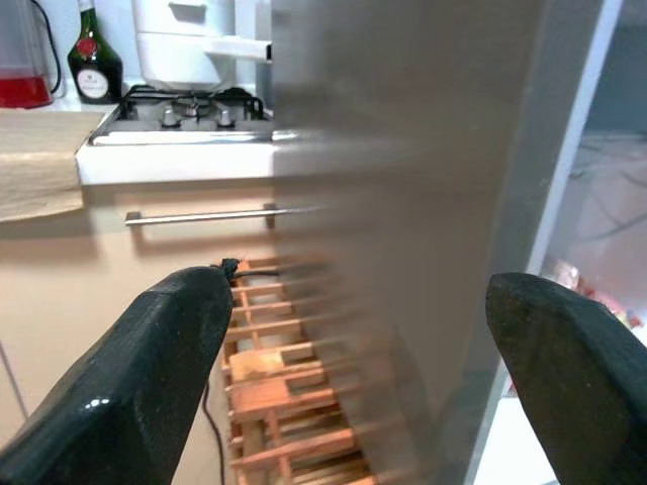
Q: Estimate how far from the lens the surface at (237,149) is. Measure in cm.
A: 53 centimetres.
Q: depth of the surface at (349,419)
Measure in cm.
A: 35 centimetres.
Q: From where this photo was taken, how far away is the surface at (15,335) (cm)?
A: 56 centimetres.
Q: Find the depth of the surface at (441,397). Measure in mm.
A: 208 millimetres.
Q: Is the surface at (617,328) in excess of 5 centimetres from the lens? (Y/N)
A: Y.
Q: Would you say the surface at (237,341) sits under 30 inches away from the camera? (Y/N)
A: Y.
